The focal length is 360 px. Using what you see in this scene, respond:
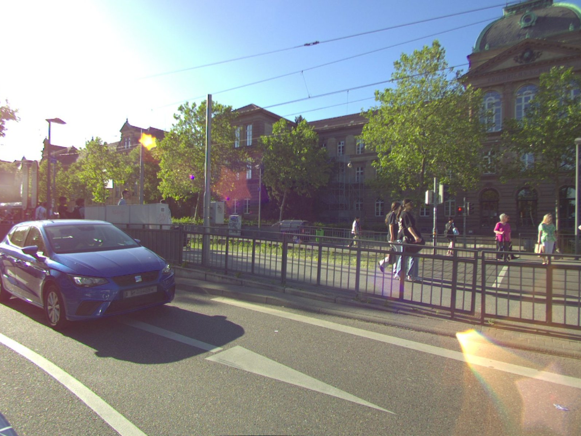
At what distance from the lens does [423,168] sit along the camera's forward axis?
2760cm

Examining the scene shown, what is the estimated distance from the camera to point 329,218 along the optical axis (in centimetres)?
5384

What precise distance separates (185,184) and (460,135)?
27.3 metres

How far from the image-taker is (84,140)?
25.6m

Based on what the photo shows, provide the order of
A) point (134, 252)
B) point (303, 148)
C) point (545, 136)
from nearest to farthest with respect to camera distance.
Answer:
point (134, 252) → point (545, 136) → point (303, 148)

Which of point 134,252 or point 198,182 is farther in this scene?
point 198,182

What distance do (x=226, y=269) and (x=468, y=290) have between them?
15.7 ft

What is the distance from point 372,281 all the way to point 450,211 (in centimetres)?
4581

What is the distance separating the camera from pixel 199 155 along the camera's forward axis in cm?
4510

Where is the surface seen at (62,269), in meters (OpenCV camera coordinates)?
(-3.14, 0.69, 4.76)

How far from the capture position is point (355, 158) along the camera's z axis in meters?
56.2

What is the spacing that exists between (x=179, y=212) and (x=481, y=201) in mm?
44666

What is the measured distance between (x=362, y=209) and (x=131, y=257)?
1992 inches

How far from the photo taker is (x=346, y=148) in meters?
57.0

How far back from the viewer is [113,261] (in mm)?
5250

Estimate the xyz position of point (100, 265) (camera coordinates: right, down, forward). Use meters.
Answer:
(-2.72, 0.65, 4.98)

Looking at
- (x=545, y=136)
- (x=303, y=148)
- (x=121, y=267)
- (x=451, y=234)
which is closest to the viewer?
(x=121, y=267)

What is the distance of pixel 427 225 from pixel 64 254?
1970 inches

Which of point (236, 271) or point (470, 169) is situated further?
point (470, 169)

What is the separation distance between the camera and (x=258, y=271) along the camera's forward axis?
8.16m

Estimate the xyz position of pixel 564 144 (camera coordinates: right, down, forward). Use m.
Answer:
(16.34, -4.31, 23.08)

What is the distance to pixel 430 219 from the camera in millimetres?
50201

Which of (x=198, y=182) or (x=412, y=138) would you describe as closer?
(x=412, y=138)
